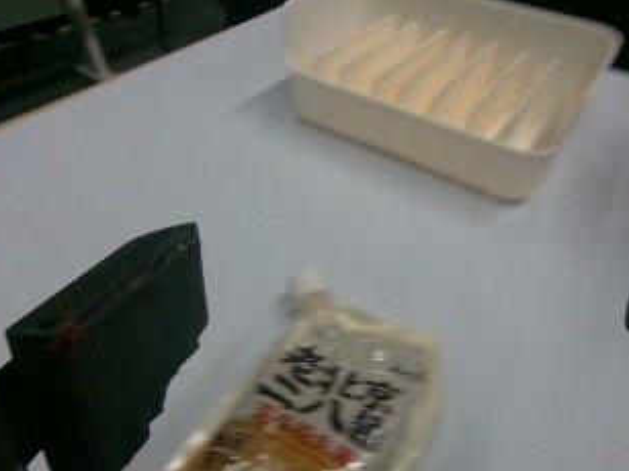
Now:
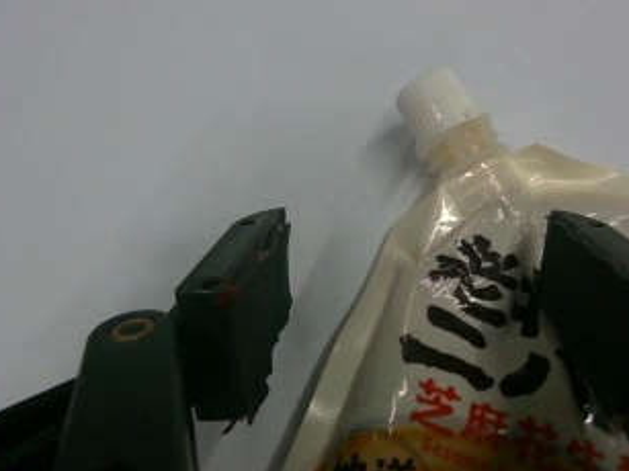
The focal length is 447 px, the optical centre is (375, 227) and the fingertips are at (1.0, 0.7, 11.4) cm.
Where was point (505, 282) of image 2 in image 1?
[318, 368]
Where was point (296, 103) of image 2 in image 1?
[243, 275]
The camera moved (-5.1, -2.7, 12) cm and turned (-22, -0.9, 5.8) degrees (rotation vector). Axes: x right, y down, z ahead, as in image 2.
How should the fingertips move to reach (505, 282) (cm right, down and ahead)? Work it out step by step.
Match in image 1: (318, 368)
Lens distortion: small
With the camera's turn undone = (318, 368) rotated by (22, 0.9, -5.8) degrees = (333, 196)
Disparity in x = 333 - 505 = -172 px
Pixels from centre = 333 - 375 = -42 px
Depth = (focal length * move right - pixels from centre * move ahead) / disparity = (447 * (-5.1) - (-42) * 12) / (-172) = (-2279.7 - (-504)) / (-172) = -1775.7 / (-172) = 10.3 cm
Right of the camera = (x - centre x) * depth / focal length = (505 - 375) * 10.3 / 447 = 3.0 cm
Down from the camera = (y - centre y) * depth / focal length = (282 - 227) * 10.3 / 447 = 1.3 cm
From the fingertips = (right, down, depth) - fingertips = (3.0, 1.3, 10.3) - (1.0, 0.7, 11.4) = (2.0, 0.6, -1.1) cm
Between the fingers? maybe
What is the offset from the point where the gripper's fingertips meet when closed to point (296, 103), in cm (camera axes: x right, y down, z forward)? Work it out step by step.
Match in image 1: (243, 275)
Lens distortion: small
With the camera's turn undone = (243, 275) rotated by (22, 0.9, -5.8) degrees = (244, 114)
Disparity in x = 244 - 296 = -52 px
Pixels from centre = 244 - 375 = -131 px
Depth = (focal length * move right - pixels from centre * move ahead) / disparity = (447 * (-5.1) - (-131) * 12) / (-52) = (-2279.7 - (-1572)) / (-52) = -707.7 / (-52) = 13.6 cm
Right of the camera = (x - centre x) * depth / focal length = (296 - 375) * 13.6 / 447 = -2.4 cm
Down from the camera = (y - centre y) * depth / focal length = (103 - 227) * 13.6 / 447 = -3.8 cm
From the fingertips = (right, down, depth) - fingertips = (-2.4, -3.8, 13.6) - (1.0, 0.7, 11.4) = (-3.4, -4.5, 2.2) cm
Between the fingers? no
